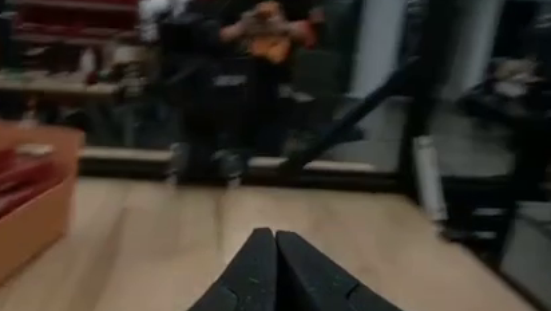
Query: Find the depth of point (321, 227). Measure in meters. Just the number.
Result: 0.634
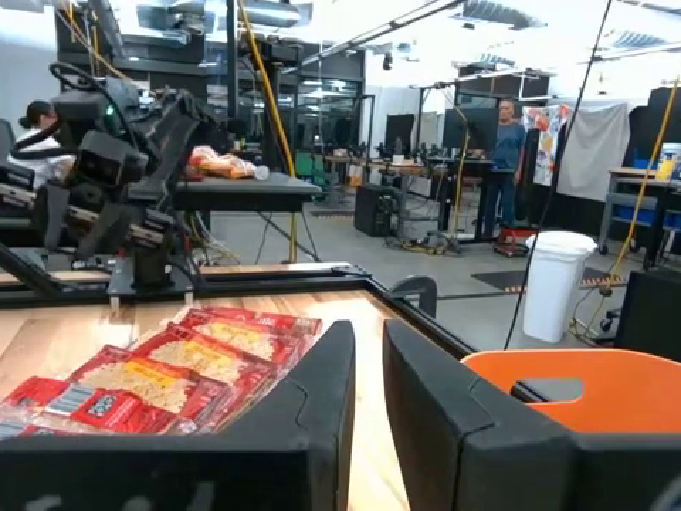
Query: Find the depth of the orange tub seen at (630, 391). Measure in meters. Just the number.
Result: 0.355
